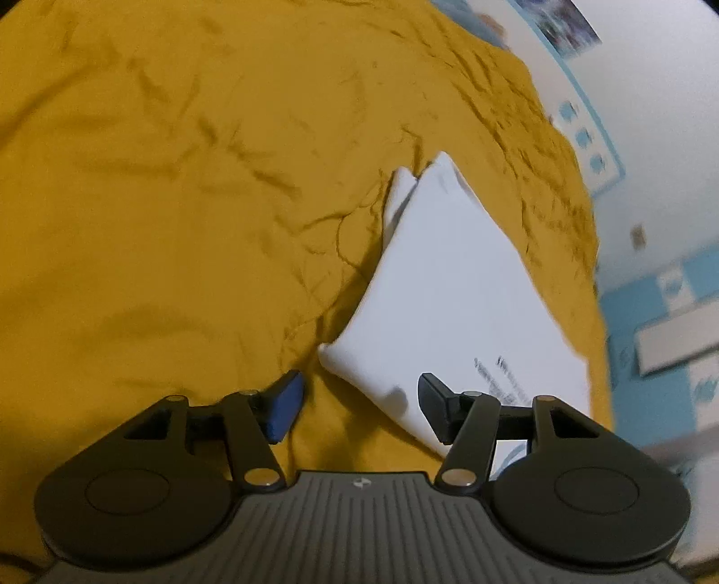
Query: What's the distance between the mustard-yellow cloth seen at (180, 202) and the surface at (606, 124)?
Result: 2.061 m or so.
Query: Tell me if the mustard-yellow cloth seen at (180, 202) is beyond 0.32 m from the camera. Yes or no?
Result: no
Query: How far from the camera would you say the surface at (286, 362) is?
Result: I'd estimate 0.162 m.
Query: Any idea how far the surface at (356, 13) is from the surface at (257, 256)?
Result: Approximately 0.627 m.
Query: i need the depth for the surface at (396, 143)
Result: Roughly 0.342 m from the viewpoint.
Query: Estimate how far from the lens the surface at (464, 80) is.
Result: Looks like 0.845 m.
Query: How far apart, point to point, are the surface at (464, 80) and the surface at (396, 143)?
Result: About 0.776 m.
